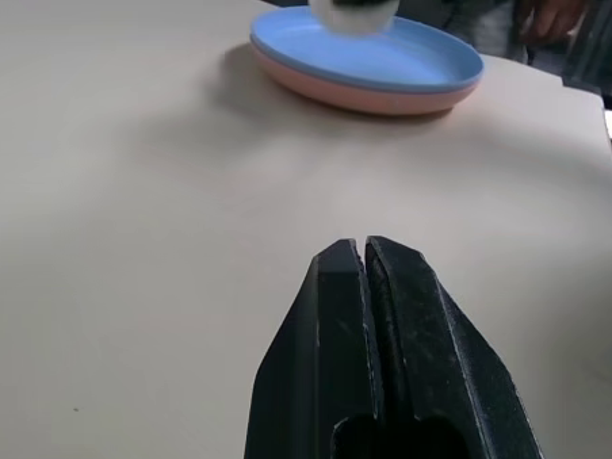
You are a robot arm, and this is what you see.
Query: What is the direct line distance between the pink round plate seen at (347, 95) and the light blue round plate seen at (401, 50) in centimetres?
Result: 16.5 cm
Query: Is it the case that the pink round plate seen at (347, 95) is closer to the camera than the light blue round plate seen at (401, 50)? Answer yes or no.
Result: Yes
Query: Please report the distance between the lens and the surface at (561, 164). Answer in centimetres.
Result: 36.3 cm
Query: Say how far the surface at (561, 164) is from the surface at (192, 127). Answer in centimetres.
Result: 24.9 cm
